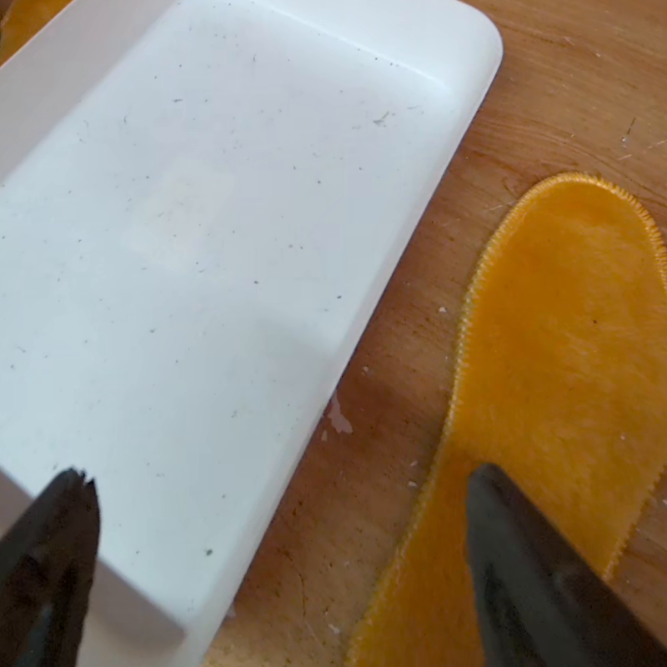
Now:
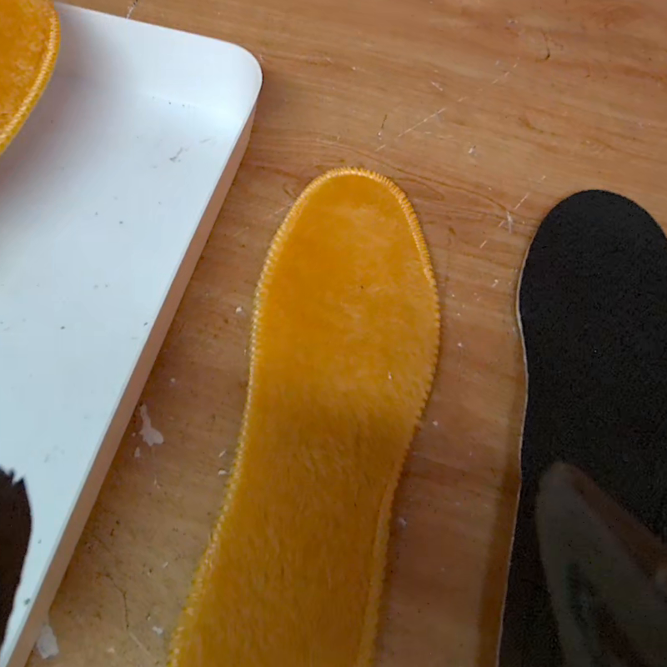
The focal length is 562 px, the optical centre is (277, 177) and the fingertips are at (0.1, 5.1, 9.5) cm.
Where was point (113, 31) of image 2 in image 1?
out of view
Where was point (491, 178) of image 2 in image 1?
out of view
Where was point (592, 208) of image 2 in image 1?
out of view
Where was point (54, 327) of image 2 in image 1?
[248, 280]
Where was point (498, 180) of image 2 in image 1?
out of view
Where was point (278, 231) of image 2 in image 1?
[495, 232]
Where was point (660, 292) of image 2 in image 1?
out of view
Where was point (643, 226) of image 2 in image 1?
out of view
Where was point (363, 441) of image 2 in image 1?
[583, 502]
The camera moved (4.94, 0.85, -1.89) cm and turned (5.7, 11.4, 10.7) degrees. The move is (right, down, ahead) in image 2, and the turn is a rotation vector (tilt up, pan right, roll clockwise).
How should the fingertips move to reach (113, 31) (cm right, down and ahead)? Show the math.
In image 1: out of view, so can't triangulate
Depth ~ 31.2 cm
Right of the camera ~ -9.1 cm
Down from the camera ~ -7.6 cm
From the fingertips = (right, down, depth) - fingertips = (-9.1, -7.6, 31.2) - (0.1, 5.1, 9.5) = (-9.2, -12.7, 21.7) cm
If I closed now, would that point be between the fingertips? no
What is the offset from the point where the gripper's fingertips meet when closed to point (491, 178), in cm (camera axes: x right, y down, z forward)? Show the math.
In image 1: out of view, so can't triangulate
Depth ~ 30.1 cm
Right of the camera = (x - centre x) * depth / focal length = (491 - 277) * 30.1 / 562 = 11.5 cm
Down from the camera = (y - centre y) * depth / focal length = (178 - 177) * 30.1 / 562 = 0.1 cm
From the fingertips = (right, down, depth) - fingertips = (11.5, 0.1, 30.1) - (0.1, 5.1, 9.5) = (11.4, -5.0, 20.6) cm
If I closed now, would that point be between the fingertips? no
